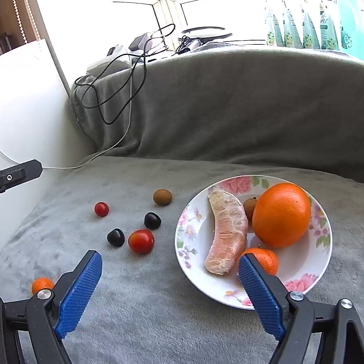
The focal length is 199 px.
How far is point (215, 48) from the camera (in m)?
0.256
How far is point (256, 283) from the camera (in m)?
0.085
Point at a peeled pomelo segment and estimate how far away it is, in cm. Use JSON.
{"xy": [227, 232], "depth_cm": 21.0}
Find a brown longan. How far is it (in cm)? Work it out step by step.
Location: (162, 197)
Opposite edges: (152, 197), (172, 197)
Apparent size = 172 − 152 = 20 px
Real size ≈ 3.0 cm
Depth = focal length × real size ÷ apparent size = 199 × 3.0 ÷ 20 = 29.9 cm
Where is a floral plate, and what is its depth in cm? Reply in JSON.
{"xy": [324, 251], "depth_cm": 14.9}
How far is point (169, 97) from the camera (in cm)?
33.1
